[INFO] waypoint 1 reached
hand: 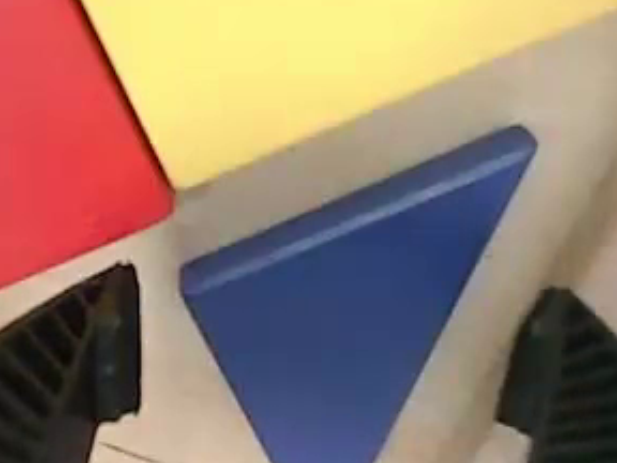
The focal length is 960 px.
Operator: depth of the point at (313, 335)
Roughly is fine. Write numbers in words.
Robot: fourteen centimetres
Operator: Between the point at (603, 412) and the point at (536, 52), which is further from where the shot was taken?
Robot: the point at (536, 52)
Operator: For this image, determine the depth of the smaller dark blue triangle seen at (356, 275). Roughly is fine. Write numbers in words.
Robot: fourteen centimetres
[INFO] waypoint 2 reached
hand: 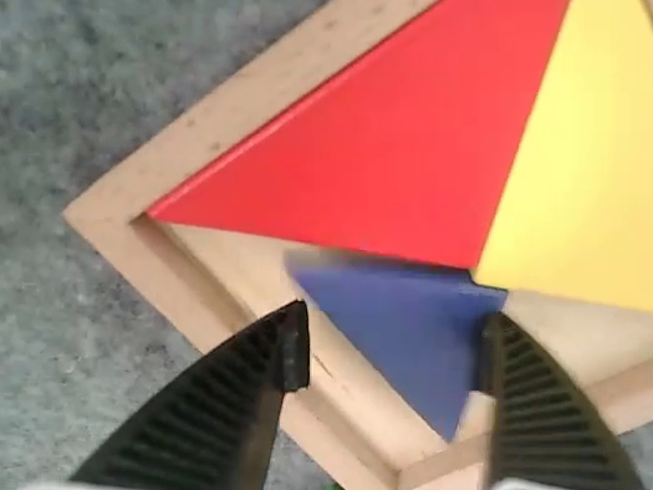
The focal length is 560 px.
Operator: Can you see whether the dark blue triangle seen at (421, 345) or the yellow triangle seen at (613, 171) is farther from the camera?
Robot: the dark blue triangle
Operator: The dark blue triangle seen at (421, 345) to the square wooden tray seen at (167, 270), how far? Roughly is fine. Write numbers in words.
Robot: six centimetres
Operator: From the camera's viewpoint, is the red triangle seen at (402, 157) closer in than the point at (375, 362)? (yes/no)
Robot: yes
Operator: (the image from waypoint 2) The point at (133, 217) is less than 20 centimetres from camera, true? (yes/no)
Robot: yes
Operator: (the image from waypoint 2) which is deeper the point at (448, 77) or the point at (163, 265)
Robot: the point at (163, 265)
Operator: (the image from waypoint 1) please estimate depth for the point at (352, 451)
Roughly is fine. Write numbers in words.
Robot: fifteen centimetres
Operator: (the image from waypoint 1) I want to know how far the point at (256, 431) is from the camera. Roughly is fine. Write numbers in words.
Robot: fifteen centimetres
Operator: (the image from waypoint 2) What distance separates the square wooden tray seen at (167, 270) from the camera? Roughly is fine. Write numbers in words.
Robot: twelve centimetres
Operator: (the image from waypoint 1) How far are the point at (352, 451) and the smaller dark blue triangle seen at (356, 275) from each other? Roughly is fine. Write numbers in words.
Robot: three centimetres
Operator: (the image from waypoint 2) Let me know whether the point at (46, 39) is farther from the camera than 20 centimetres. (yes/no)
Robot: no
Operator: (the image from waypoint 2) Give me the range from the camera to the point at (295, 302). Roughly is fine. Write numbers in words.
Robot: twelve centimetres
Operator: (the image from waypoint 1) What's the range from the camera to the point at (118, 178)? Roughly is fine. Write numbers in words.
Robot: twelve centimetres
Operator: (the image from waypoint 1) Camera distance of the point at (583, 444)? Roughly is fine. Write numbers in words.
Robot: ten centimetres
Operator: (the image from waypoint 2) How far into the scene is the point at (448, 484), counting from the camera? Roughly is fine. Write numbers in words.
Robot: sixteen centimetres
